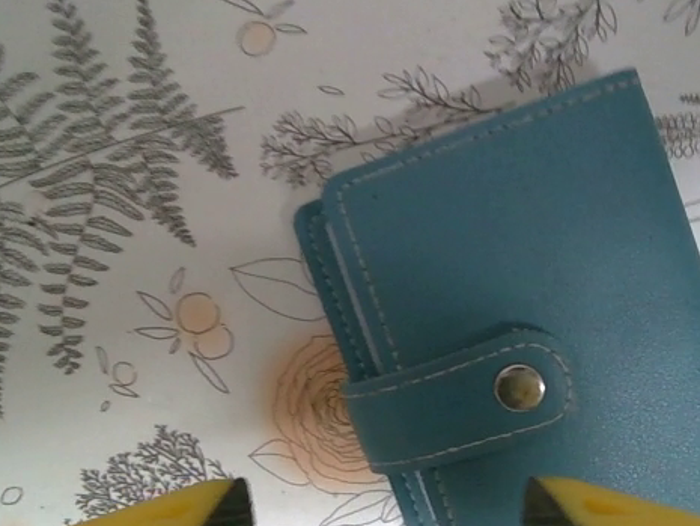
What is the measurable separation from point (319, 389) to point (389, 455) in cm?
2.7

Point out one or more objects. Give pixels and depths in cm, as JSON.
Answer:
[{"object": "card holder", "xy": [553, 335], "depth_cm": 11.6}]

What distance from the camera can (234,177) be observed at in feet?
0.467

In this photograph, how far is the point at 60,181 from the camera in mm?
147

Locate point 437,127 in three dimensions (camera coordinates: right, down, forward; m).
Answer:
(0.020, -0.031, 0.137)

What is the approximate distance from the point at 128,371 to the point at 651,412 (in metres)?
0.121

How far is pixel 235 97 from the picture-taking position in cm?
14.2

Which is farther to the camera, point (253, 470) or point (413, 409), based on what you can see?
point (253, 470)

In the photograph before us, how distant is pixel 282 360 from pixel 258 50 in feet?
0.242

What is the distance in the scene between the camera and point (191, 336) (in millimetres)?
145

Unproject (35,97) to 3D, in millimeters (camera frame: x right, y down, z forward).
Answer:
(-77, -40, 148)

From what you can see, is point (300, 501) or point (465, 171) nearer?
point (465, 171)

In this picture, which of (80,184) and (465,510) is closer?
(465,510)

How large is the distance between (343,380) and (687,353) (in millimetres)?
75

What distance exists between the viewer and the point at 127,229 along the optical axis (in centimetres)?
14.6

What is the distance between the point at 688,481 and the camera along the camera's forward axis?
113 mm

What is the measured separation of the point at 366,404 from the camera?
123mm

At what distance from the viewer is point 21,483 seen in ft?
0.496
